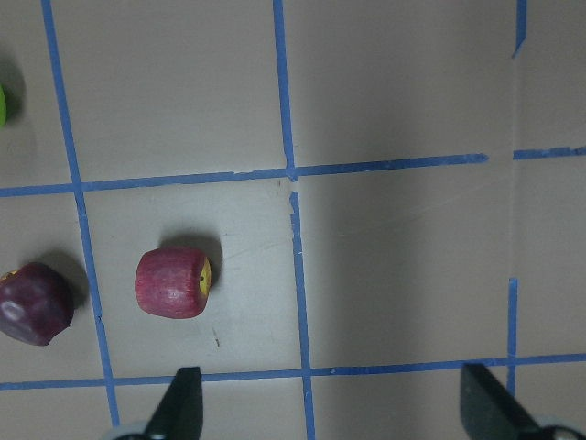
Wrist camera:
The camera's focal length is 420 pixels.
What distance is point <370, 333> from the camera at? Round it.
about 50 cm
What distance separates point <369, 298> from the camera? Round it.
about 49 cm
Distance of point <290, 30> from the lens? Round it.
about 43 cm
